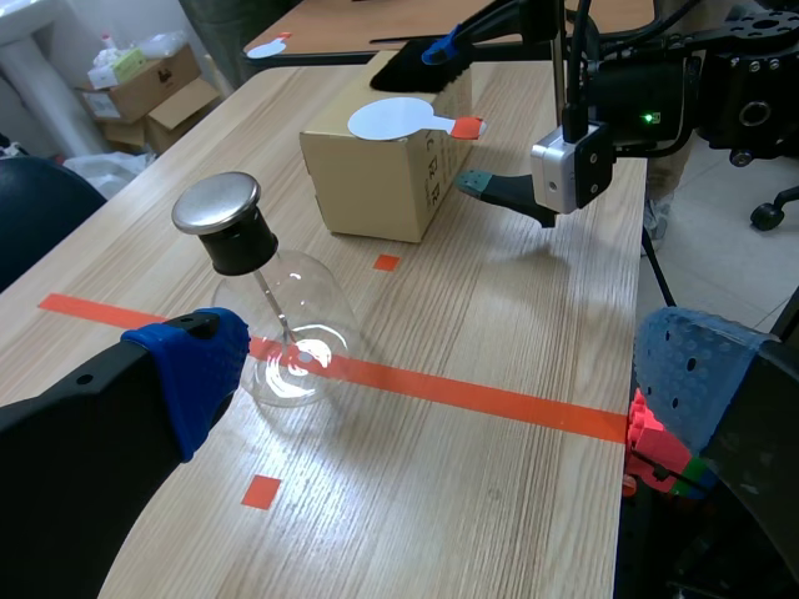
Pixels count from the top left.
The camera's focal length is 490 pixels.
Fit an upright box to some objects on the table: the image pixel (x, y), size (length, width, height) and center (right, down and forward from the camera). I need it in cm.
clear glass bottle: [303, 331], [7.3, 5.9, 15.4], [-7.4, 0.6, 30.9] cm

